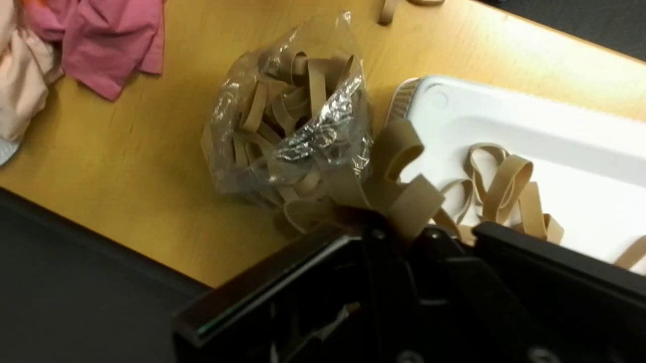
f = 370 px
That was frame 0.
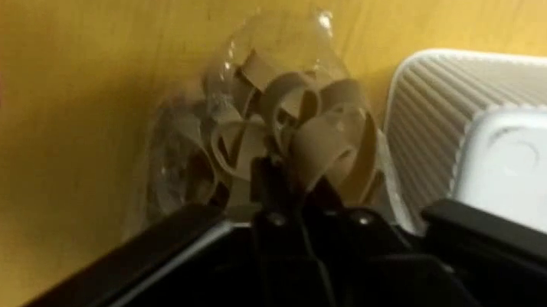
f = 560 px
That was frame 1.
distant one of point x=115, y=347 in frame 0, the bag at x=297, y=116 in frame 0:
point x=115, y=347 in frame 0
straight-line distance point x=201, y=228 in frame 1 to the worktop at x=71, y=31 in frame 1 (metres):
0.339
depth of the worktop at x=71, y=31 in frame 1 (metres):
0.409
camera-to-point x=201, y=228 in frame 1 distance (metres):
0.119
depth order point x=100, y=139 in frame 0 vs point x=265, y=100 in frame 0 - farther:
point x=100, y=139 in frame 0
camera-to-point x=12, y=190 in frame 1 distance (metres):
0.446
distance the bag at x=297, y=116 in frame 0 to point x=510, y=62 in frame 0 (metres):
0.257
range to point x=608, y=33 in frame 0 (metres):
1.026
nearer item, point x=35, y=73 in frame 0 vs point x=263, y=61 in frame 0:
point x=263, y=61 in frame 0
